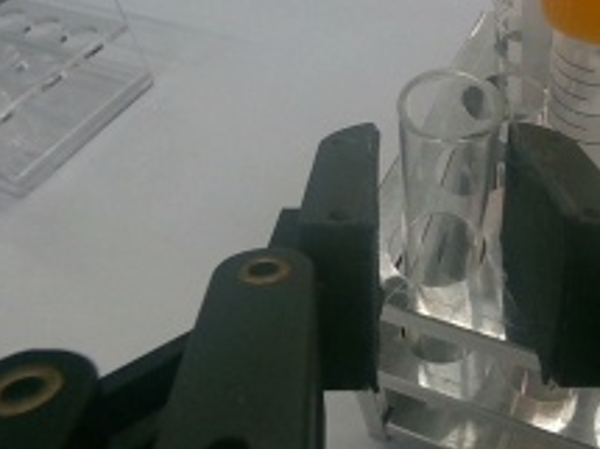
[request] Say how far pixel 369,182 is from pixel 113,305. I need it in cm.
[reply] 15.4 centimetres
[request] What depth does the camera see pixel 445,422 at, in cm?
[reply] 15.4 centimetres
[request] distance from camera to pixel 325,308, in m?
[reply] 0.079 metres
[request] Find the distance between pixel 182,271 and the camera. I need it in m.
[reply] 0.222 metres
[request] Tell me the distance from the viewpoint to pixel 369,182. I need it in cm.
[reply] 8.6 centimetres
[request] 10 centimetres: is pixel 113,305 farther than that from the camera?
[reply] yes
